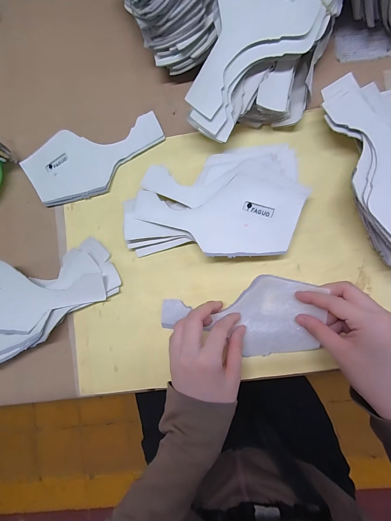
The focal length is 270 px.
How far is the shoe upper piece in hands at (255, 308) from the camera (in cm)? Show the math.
Edge pixels: (160, 315), (327, 315)
Actual size ≈ 19.8 cm
Size in pixels = 327 - 160 = 167 px
Depth = focal length × actual size / size in pixels = 270 × 19.8 / 167 = 32.0 cm
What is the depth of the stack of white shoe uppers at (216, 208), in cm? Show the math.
Edge pixels: (123, 209), (307, 198)
Actual size ≈ 22.4 cm
Size in pixels = √((307 - 123)² + (209 - 198)²) = 184 px
Depth = focal length × actual size / size in pixels = 270 × 22.4 / 184 = 32.9 cm
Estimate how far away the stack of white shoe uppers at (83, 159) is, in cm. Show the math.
Edge pixels: (22, 169), (164, 135)
Actual size ≈ 19.7 cm
Size in pixels = √((164 - 22)² + (169 - 135)²) = 146 px
Depth = focal length × actual size / size in pixels = 270 × 19.7 / 146 = 36.4 cm
